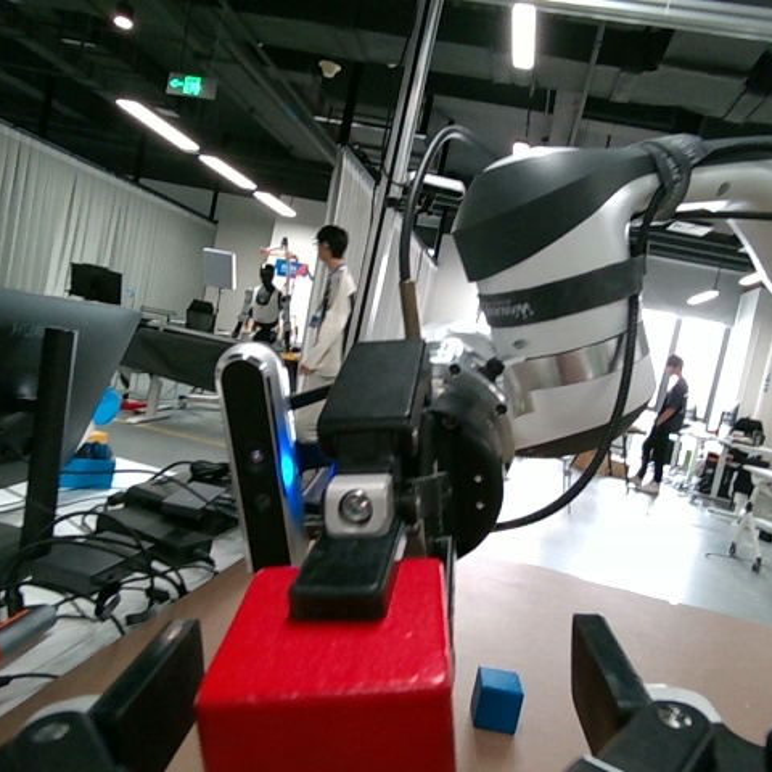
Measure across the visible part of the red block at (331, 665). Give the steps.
Actual span: about 4.9 cm
Edges: (211, 665), (451, 665)
Apparent span = 451 - 211 = 240 px
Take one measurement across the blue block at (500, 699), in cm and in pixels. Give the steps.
Actual span: about 5.5 cm
Edges: (474, 695), (521, 704)
Apparent span = sqrt((521 - 474)^2 + (704 - 695)^2) = 48 px
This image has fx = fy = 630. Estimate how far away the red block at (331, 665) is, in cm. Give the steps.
Distance = focal length * actual span / apparent span = 630 * 4.9 / 240 = 12.9 cm
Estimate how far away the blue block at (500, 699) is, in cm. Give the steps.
Distance = focal length * actual span / apparent span = 630 * 5.5 / 48 = 72.2 cm
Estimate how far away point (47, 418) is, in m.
0.864
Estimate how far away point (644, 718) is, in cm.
10.6
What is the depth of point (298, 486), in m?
0.300
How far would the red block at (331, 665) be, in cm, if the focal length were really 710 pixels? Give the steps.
Distance = focal length * actual span / apparent span = 710 * 4.9 / 240 = 14.5 cm
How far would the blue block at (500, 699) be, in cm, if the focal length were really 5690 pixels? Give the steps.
Distance = focal length * actual span / apparent span = 5690 * 5.5 / 48 = 652.0 cm
